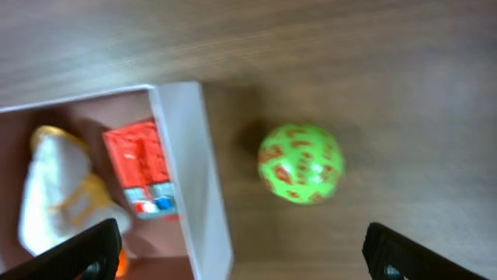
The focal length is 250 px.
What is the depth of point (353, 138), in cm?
23.1
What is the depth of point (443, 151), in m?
0.224
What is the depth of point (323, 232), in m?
0.258
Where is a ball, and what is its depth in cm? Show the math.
Location: (300, 159)
Edges: (258, 164), (343, 164)
Size in pixels = 343 - 258 = 85 px
Real size: about 6.4 cm
Distance from the camera = focal length * real size / size in pixels = 250 * 6.4 / 85 = 18.8 cm
